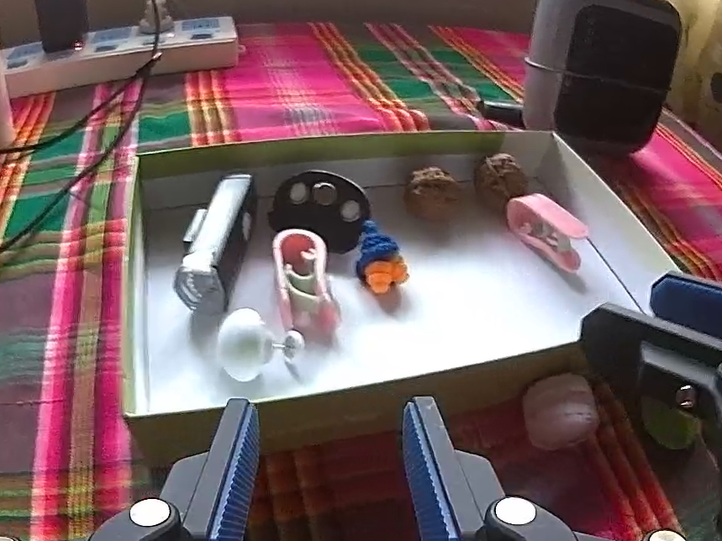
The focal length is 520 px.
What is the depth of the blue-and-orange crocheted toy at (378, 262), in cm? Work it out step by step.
Physical size ≈ 2.7 cm
Endpoints: (362, 232), (391, 286)
Size in the image = √((391 - 362)² + (286 - 232)²) = 61 px
Depth = focal length · physical size / size in the image = 520 · 2.7 / 61 = 23.0 cm
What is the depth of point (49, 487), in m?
0.153
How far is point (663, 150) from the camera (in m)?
0.378
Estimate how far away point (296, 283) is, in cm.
21.4
